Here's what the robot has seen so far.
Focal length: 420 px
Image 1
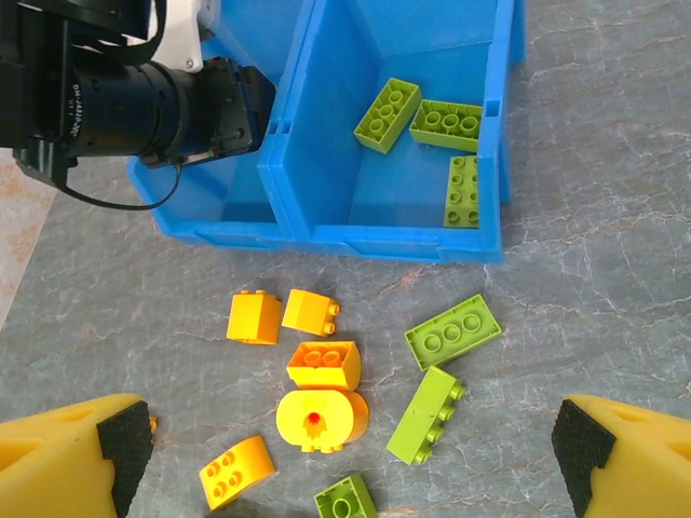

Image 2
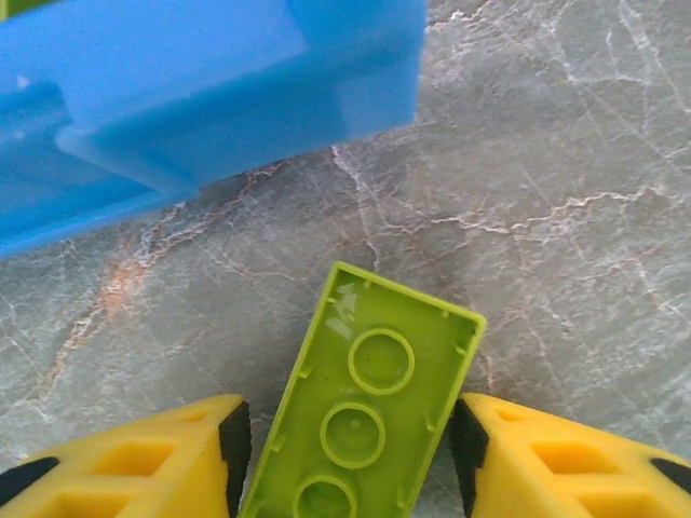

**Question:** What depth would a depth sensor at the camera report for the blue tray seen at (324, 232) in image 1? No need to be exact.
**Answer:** ~33 cm.

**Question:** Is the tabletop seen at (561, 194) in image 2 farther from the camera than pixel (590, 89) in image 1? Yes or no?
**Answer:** No.

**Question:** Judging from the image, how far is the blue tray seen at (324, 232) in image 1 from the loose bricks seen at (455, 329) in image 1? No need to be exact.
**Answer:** ~12 cm.

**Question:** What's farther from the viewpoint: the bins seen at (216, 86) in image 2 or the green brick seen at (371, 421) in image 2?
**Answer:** The green brick.

